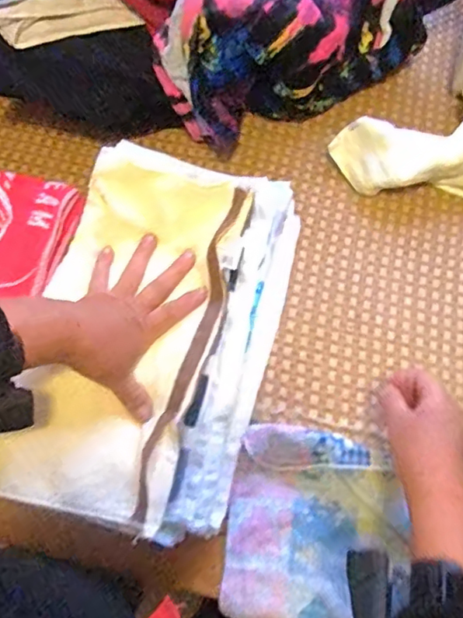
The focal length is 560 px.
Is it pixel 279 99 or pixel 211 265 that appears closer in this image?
pixel 211 265

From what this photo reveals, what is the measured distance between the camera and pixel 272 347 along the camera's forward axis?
580 mm

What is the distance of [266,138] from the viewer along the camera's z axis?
2.180 ft

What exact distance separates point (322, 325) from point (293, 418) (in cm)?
9.9

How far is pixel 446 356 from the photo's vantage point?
1.866 ft

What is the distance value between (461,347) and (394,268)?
0.107 meters

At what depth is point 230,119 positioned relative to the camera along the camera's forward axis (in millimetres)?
624

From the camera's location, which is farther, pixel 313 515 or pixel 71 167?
pixel 71 167

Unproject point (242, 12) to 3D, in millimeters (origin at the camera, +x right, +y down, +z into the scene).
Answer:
(10, -290, 521)

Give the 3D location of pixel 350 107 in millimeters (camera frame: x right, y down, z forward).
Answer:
(147, -248, 661)

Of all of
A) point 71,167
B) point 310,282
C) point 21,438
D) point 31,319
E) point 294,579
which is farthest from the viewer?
point 71,167

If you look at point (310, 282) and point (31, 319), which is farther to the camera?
point (310, 282)

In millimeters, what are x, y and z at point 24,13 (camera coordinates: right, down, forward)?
(-212, -302, 560)

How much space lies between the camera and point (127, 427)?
20.22 inches

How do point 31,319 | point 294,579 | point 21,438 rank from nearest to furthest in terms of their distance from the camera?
point 31,319, point 21,438, point 294,579

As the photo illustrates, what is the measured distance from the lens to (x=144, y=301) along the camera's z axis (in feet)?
1.759

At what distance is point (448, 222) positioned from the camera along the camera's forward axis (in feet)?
2.013

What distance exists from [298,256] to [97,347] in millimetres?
249

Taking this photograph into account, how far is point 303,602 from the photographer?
54.4cm

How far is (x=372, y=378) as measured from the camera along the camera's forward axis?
0.565 meters

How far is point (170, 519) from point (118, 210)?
11.32 inches

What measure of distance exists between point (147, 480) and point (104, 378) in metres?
0.093

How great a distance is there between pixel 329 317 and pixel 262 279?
89 mm
